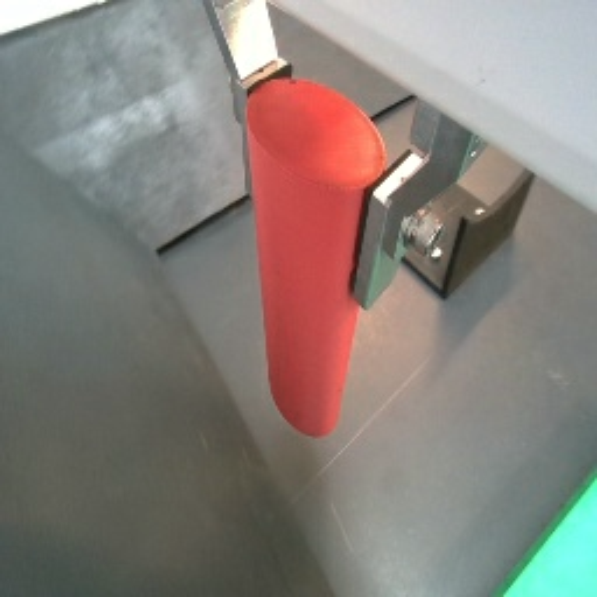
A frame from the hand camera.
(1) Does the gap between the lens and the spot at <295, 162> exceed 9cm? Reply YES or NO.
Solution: YES.
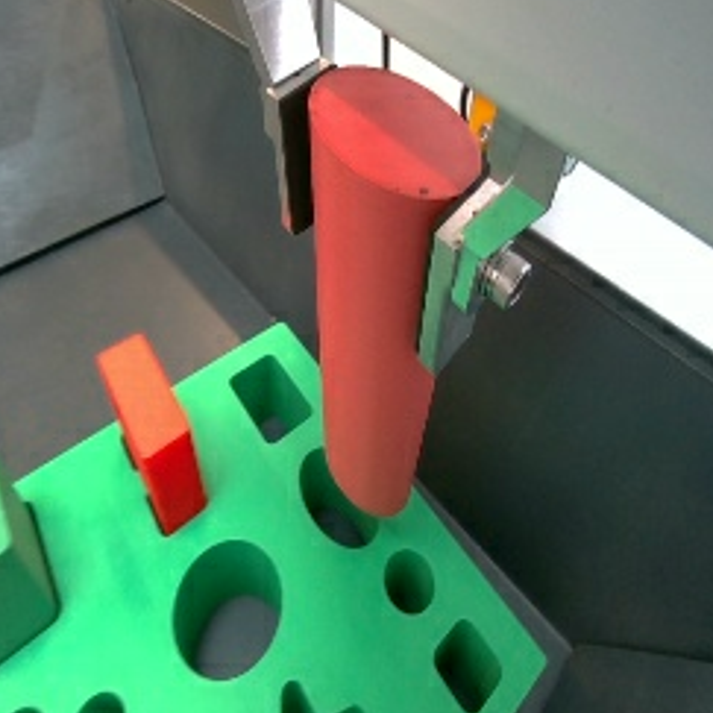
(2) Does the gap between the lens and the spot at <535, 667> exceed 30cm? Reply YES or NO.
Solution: NO.
